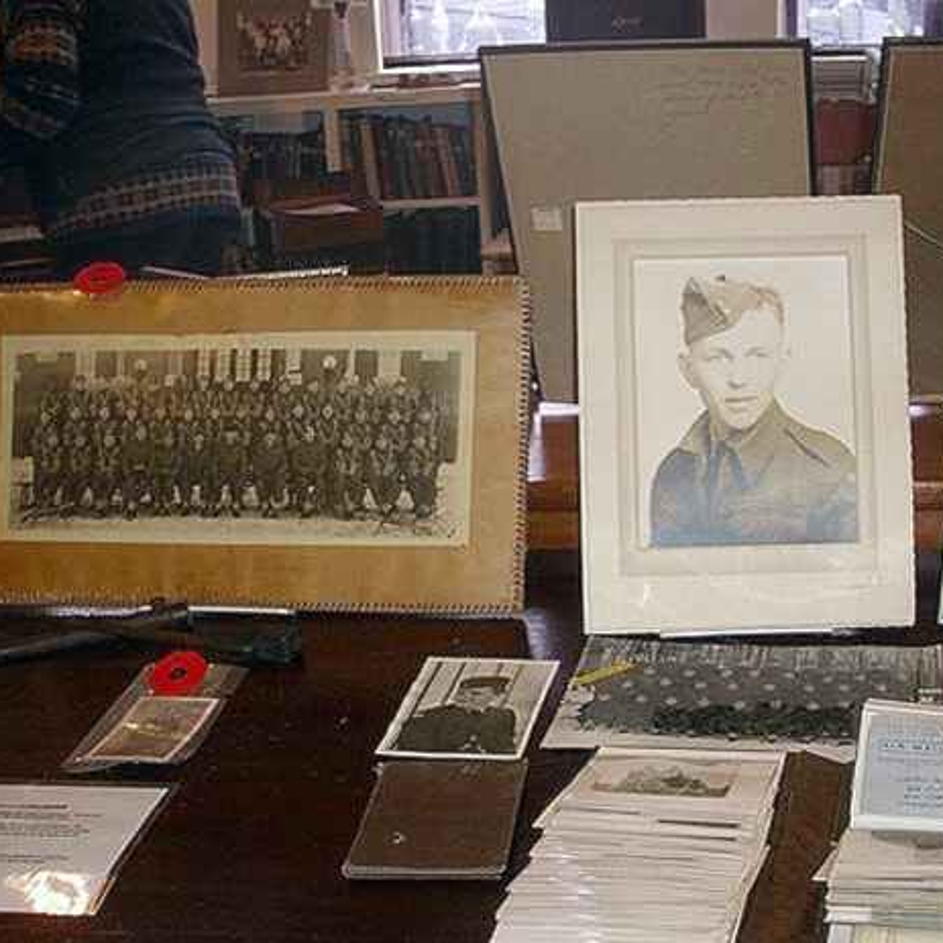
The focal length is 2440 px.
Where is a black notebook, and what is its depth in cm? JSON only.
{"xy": [438, 821], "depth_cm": 159.7}
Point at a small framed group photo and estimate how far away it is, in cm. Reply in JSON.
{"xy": [243, 445], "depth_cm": 188.0}
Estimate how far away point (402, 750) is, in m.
1.690
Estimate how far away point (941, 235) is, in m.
2.182
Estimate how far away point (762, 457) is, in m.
1.806
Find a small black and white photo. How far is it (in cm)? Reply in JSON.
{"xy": [241, 438], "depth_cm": 188.1}
